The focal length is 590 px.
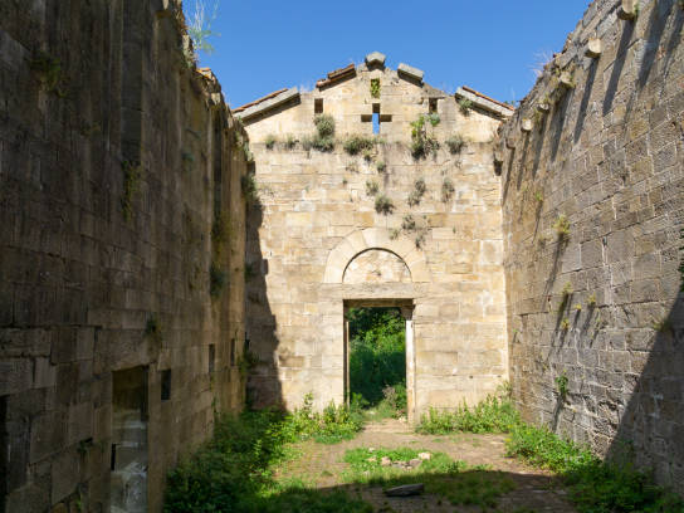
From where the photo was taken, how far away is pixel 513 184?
430 inches

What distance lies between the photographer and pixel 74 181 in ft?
14.4

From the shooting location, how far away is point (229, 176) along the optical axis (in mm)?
10133

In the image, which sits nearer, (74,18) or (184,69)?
(74,18)

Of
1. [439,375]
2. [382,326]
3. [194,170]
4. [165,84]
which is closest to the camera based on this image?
[165,84]

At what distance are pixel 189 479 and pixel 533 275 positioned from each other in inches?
246

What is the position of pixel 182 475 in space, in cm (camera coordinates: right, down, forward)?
(-178, 245, 658)

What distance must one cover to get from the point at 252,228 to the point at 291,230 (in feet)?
2.52

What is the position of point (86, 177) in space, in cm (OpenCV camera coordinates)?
(-200, -61, 459)

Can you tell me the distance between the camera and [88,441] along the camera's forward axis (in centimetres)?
459

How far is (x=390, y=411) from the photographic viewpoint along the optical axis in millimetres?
12855

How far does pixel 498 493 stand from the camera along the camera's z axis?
718 cm

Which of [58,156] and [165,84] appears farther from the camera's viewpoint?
[165,84]

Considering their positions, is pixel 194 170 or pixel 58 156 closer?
pixel 58 156

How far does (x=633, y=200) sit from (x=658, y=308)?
1.30m

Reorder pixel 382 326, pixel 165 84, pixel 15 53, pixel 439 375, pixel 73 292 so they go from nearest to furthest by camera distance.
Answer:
pixel 15 53 → pixel 73 292 → pixel 165 84 → pixel 439 375 → pixel 382 326

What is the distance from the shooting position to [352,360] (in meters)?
16.7

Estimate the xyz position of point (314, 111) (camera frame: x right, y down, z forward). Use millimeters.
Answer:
(-554, -2975, 12049)

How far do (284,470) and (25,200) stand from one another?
5913mm

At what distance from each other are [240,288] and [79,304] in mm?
6563

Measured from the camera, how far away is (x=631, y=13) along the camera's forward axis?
22.1 ft

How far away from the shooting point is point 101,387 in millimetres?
4825

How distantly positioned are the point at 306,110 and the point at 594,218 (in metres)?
6.40
